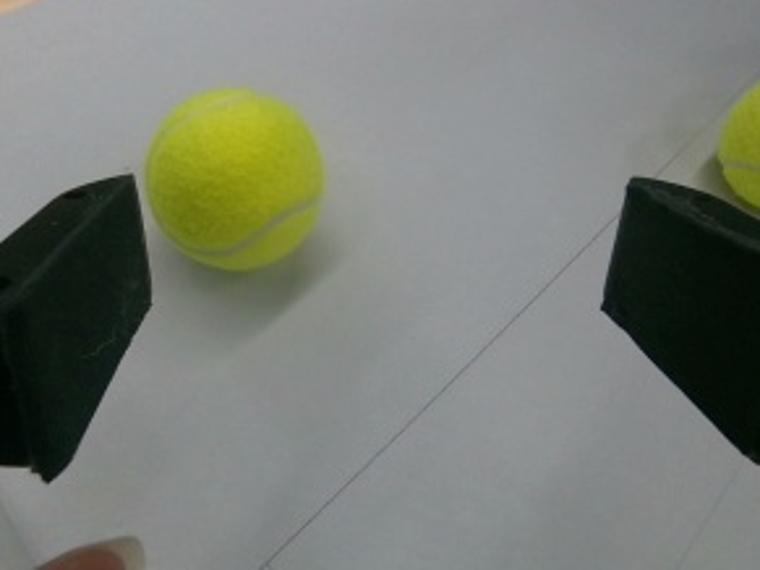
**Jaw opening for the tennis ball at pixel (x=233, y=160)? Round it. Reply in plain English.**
In reality, the tennis ball at pixel (x=233, y=160) is 6 centimeters wide.

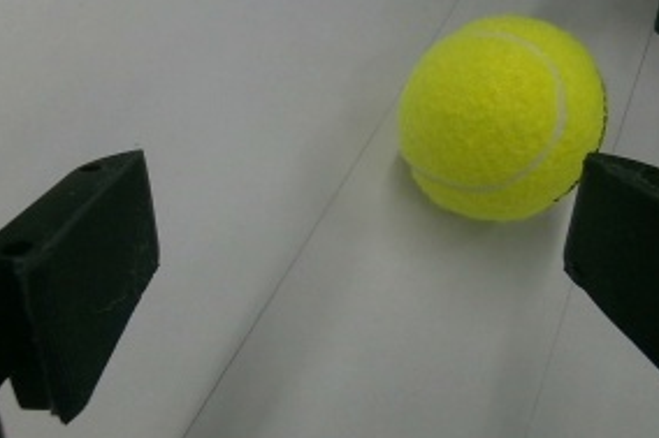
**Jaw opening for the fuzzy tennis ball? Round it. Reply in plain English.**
In reality, the fuzzy tennis ball is 6 centimeters wide.

